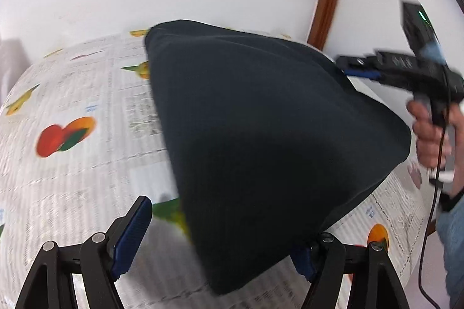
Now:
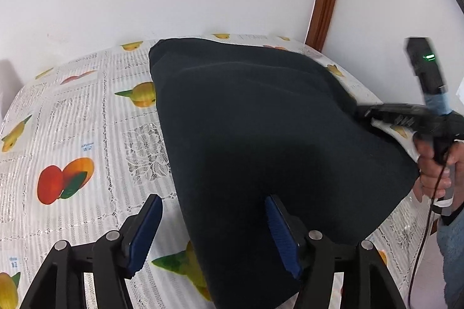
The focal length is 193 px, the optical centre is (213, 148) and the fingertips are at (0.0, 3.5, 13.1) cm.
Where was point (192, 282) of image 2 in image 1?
[182, 231]
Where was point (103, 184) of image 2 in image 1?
[102, 138]
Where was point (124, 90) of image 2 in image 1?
[130, 65]
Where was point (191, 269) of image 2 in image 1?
[181, 219]
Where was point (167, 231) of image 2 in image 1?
[161, 182]
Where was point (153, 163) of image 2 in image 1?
[154, 121]
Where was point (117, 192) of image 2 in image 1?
[115, 144]
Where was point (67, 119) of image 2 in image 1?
[73, 87]
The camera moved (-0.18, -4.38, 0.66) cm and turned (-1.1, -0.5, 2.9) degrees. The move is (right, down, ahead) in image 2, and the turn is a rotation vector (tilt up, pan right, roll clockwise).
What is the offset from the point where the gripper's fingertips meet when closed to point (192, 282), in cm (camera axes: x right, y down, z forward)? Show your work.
Match in image 1: (182, 231)
Lens distortion: too large to triangulate
Estimated depth ≈ 11.8 cm
Right of the camera ≈ -1.5 cm
Down from the camera ≈ 10.1 cm
Offset = (right, down, depth) - fingertips = (-1.5, 10.1, 11.8) - (0.0, 3.5, 13.1) = (-1.5, 6.6, -1.3) cm
Would closing now pinch that exact spot? no
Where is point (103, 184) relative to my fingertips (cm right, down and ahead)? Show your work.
Match in image 1: (102, 138)
Lens distortion: too large to triangulate
Estimated depth ≈ 16.6 cm
Right of the camera ≈ -10.9 cm
Down from the camera ≈ 3.7 cm
Offset = (right, down, depth) - fingertips = (-10.9, 3.7, 16.6) - (0.0, 3.5, 13.1) = (-10.9, 0.2, 3.5) cm
Would closing now pinch that exact spot? no
